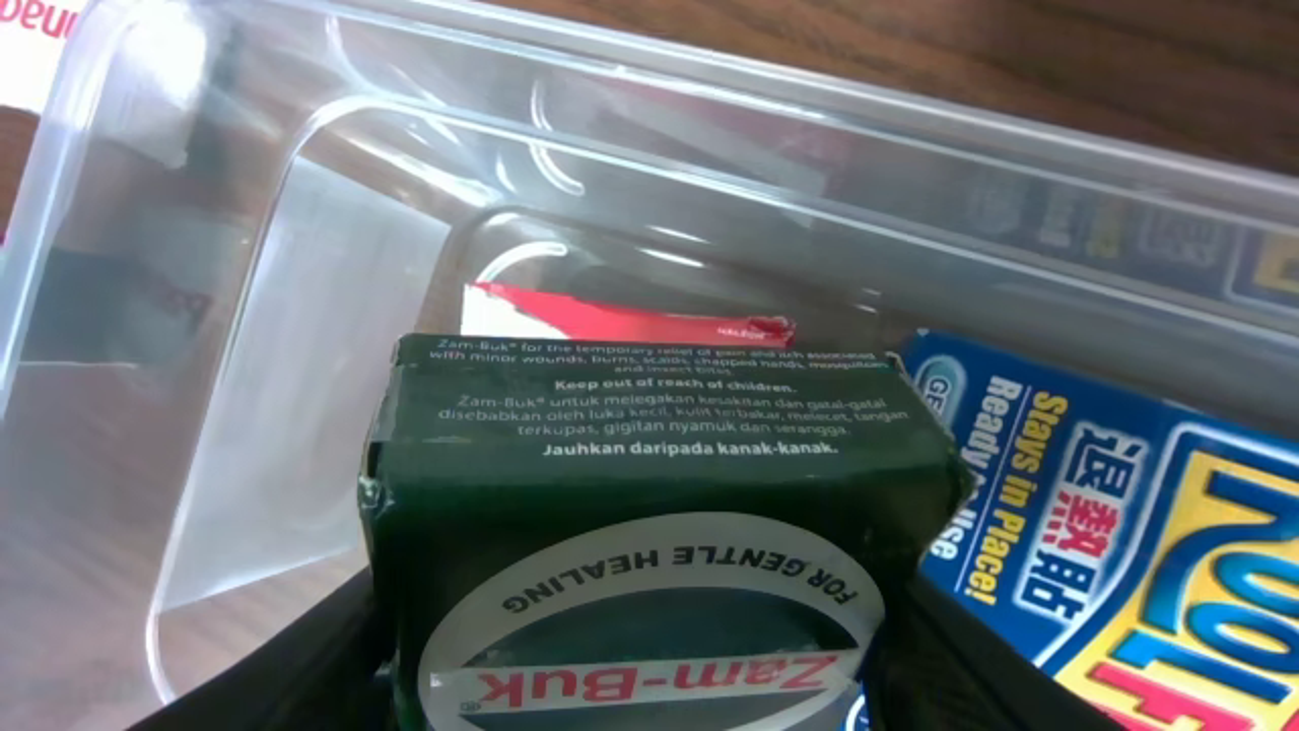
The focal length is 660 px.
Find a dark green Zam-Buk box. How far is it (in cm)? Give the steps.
Pixel: (660, 457)
Edge pixels: (366, 533), (938, 533)
Span in pixels = 938 - 366 = 572 px
Physical span: about 6.3 cm
Distance = focal length * physical span / span in pixels = 660 * 6.3 / 572 = 7.3 cm
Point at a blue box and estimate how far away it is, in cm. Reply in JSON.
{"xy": [1137, 549], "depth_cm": 12.3}
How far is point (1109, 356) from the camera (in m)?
0.15
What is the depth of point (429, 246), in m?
0.18
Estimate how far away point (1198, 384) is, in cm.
14.6
